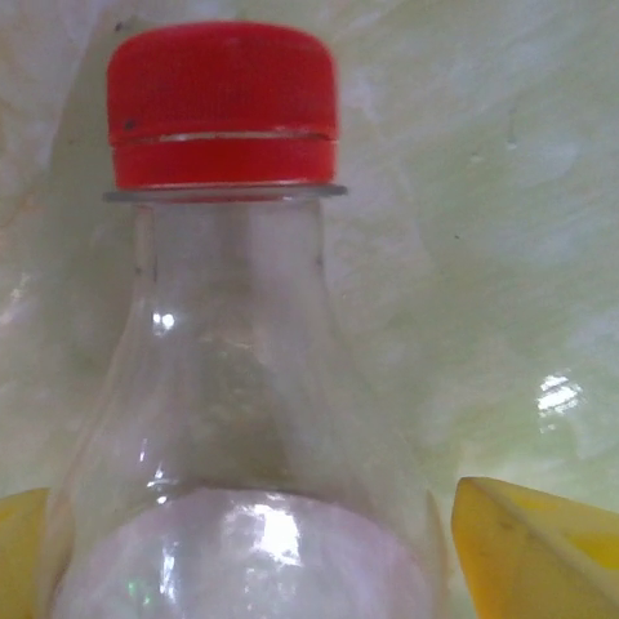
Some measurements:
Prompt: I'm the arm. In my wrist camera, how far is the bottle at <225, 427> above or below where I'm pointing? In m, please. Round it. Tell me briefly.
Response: I'd say 0.01 metres up.

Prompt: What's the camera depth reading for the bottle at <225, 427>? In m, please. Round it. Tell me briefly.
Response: Roughly 0.10 metres from the viewpoint.

